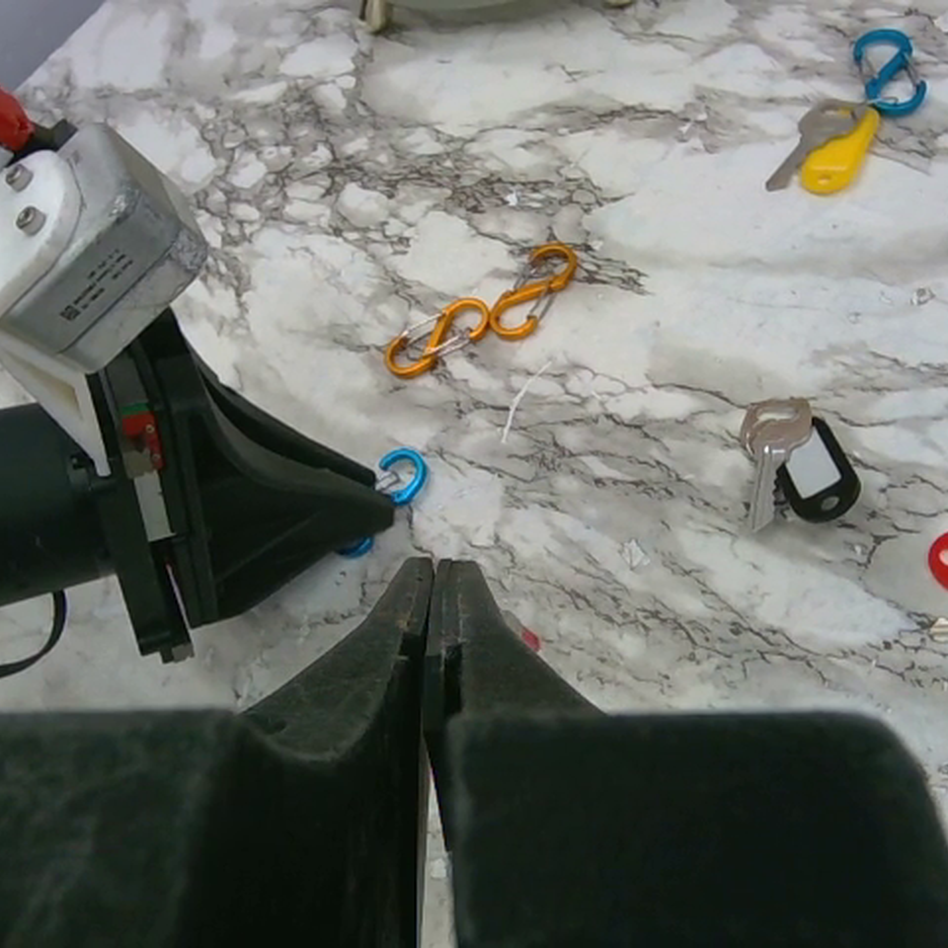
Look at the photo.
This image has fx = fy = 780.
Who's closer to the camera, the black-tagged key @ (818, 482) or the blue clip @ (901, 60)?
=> Closer: the black-tagged key
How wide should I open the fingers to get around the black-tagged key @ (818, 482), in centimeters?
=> Maybe 2.3 centimeters.
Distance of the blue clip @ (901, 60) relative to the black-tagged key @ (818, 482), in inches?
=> Best guess: 8.4 inches.
